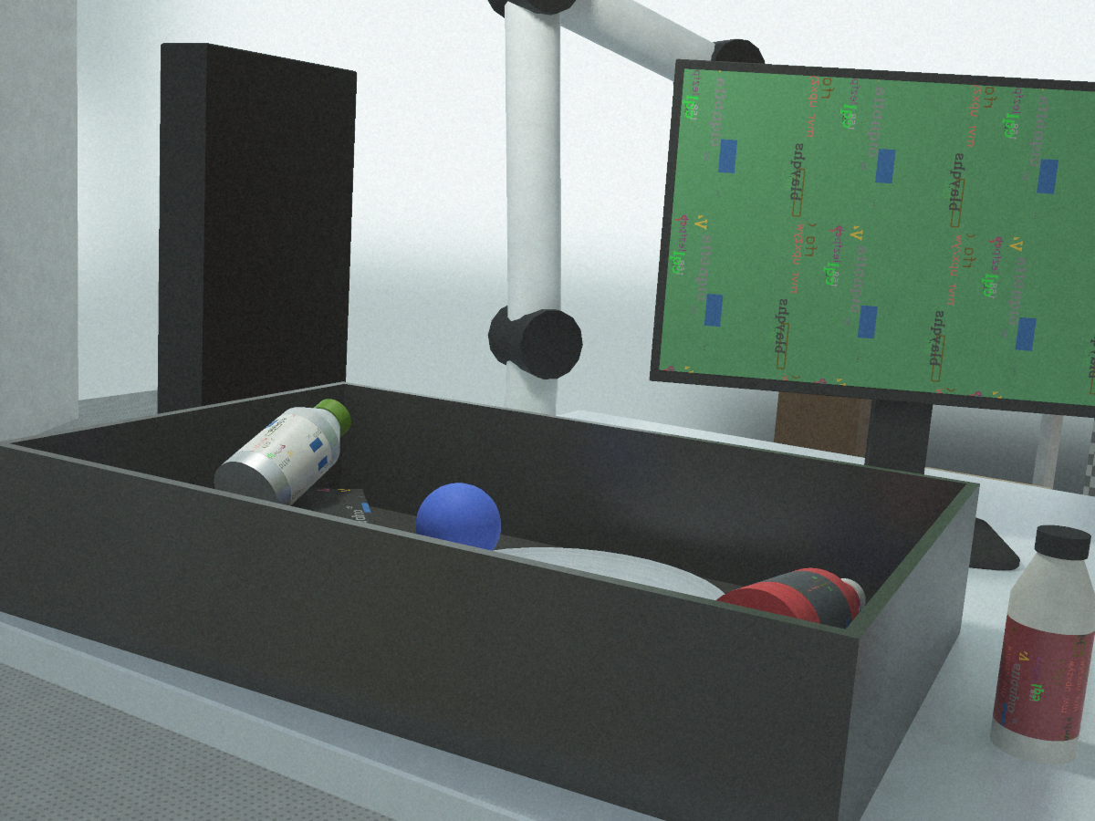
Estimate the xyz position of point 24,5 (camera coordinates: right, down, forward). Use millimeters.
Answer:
(-2139, -1654, 4878)

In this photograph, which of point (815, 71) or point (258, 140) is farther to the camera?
point (258, 140)

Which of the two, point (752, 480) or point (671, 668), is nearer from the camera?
point (671, 668)

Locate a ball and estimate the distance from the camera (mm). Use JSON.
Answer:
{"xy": [460, 516], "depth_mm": 905}

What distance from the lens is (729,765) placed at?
59.7 centimetres

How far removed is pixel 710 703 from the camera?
598mm

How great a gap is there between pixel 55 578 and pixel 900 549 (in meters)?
0.623

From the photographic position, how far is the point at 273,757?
0.699m

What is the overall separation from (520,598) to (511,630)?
2.0 cm

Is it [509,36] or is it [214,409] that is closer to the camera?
[214,409]

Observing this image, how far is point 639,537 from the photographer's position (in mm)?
1039

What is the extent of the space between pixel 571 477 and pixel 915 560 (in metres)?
0.417

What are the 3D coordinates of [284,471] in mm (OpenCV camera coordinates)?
(-181, 42, 819)

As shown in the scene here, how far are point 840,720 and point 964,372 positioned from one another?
671 mm

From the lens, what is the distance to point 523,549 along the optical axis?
994 mm

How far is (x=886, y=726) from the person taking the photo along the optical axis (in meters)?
0.668

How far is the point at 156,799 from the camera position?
2289 millimetres

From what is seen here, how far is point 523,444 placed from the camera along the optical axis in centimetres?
108.0
